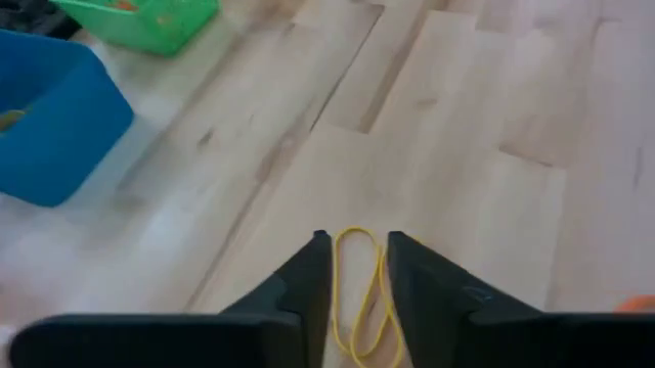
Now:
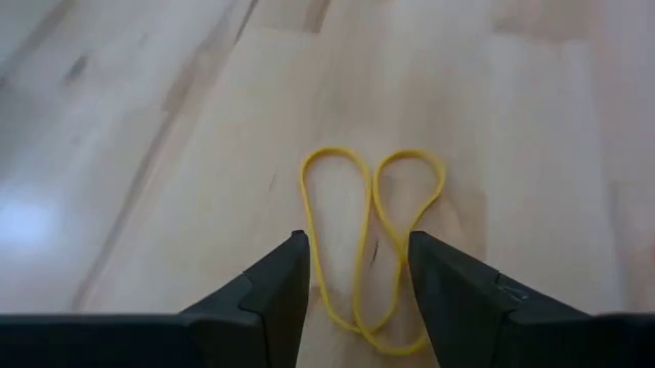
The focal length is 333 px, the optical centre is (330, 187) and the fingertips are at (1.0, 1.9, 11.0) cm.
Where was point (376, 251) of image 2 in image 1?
[373, 306]
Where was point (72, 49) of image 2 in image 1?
[204, 123]
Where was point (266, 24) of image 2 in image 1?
[332, 122]
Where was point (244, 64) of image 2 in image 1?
[312, 152]
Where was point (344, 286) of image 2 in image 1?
[350, 322]
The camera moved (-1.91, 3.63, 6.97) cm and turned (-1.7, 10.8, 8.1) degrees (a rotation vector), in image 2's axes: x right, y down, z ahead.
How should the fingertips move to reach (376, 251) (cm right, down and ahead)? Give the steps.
Match in image 1: (373, 306)
Lens distortion: small
With the camera's turn undone = (373, 306) rotated by (1.7, -10.8, -8.1) degrees = (325, 291)
Disparity in x = 325 - 376 = -51 px
Pixels from centre = 325 - 330 = -5 px
Depth = (focal length × move right - pixels from centre × move ahead) / disparity = (333 × (-1.91) - (-5) × 6.97) / (-51) = (-636.03 - (-34.85)) / (-51) = -601.18 / (-51) = 11.8 cm
Right of the camera = (x - centre x) × depth / focal length = (376 - 330) × 11.8 / 333 = 1.6 cm
Down from the camera = (y - centre y) × depth / focal length = (251 - 187) × 11.8 / 333 = 2.3 cm
From the fingertips = (right, down, depth) - fingertips = (1.6, 2.3, 11.8) - (1.0, 1.9, 11.0) = (0.6, 0.4, 0.8) cm
Between the fingers? maybe
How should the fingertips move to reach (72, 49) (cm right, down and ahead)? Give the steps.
Match in image 1: (204, 123)
Lens distortion: small
With the camera's turn undone = (204, 123) rotated by (1.7, -10.8, -8.1) degrees = (115, 131)
Disparity in y = 131 - 49 = 82 px
Pixels from centre = 131 - 187 = -56 px
Depth = (focal length × move down - pixels from centre × move ahead) / disparity = (333 × 3.63 - (-56) × 6.97) / 82 = (1208.79 - (-390.32)) / 82 = 1599.11 / 82 = 19.5 cm
Right of the camera ≈ -15.4 cm
Down from the camera ≈ -8.2 cm
From the fingertips = (right, down, depth) - fingertips = (-15.4, -8.2, 19.5) - (1.0, 1.9, 11.0) = (-16.4, -10.1, 8.5) cm
Between the fingers? no
